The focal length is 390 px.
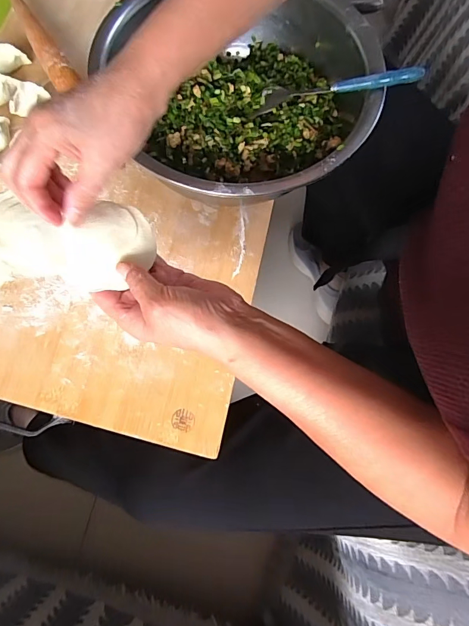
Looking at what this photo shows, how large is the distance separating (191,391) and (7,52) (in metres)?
0.46

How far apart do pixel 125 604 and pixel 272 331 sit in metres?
0.55

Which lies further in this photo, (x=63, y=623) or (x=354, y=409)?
(x=63, y=623)

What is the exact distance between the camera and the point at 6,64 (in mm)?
423

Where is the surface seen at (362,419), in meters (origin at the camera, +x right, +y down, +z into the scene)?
(0.085, 0.070, 0.285)

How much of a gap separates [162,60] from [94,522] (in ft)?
2.55

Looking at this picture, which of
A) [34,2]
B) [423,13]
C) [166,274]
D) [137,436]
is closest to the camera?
[166,274]

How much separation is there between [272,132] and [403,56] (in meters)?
0.76

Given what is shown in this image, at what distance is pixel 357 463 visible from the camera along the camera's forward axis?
0.29m

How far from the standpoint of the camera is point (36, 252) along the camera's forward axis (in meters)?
0.39

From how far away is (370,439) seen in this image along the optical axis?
0.28 m

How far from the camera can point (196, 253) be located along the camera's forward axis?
417 mm

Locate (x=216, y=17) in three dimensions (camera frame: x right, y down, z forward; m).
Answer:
(-0.013, -0.194, 0.236)

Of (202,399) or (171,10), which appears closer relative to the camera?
(171,10)

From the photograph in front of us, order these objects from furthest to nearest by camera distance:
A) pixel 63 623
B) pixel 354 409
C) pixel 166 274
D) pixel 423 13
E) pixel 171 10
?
pixel 423 13 > pixel 63 623 > pixel 166 274 > pixel 354 409 > pixel 171 10

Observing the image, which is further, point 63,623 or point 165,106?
point 63,623

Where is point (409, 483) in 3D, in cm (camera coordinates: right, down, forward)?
(11.3, 11.1, 28.2)

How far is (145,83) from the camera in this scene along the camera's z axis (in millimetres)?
231

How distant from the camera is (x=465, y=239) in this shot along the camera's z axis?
242 millimetres

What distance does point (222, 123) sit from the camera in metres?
0.38

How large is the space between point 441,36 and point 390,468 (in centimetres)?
78.8

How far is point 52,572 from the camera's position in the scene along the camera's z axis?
0.61m

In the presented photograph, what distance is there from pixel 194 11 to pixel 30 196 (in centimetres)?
16.0
